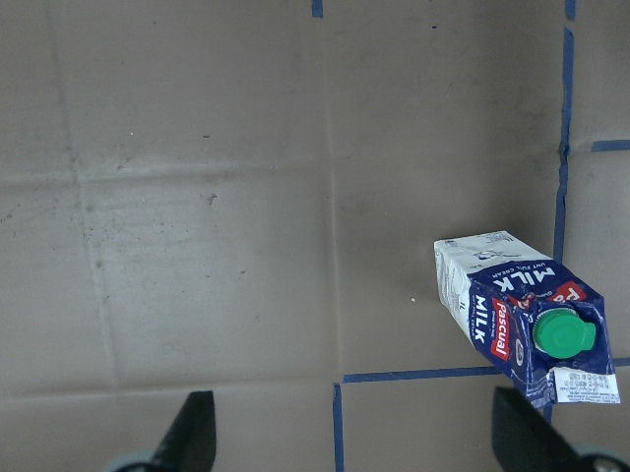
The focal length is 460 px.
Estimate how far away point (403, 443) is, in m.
0.52
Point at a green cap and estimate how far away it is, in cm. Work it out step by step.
Position in the image: (561, 334)
Opposite edges: (534, 333), (595, 333)
Span in the image = 595 − 534 = 61 px
Physical span ≈ 3.7 cm
Distance = focal length × physical span / span in the image = 460 × 3.7 / 61 = 27.9 cm
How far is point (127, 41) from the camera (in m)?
0.42
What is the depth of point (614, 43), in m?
0.42
